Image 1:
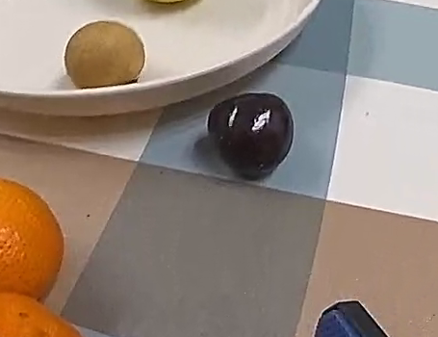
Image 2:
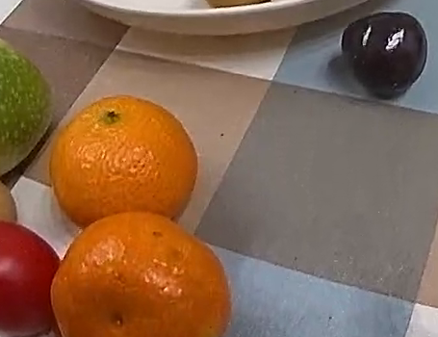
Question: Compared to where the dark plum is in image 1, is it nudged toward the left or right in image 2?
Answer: Right

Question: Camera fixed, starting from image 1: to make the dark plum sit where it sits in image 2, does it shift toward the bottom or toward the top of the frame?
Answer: Toward the top

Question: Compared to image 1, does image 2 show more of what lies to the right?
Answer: No

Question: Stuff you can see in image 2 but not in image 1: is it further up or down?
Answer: Down

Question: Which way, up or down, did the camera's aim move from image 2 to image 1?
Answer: Up

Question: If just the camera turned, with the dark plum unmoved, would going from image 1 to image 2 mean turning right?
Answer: No

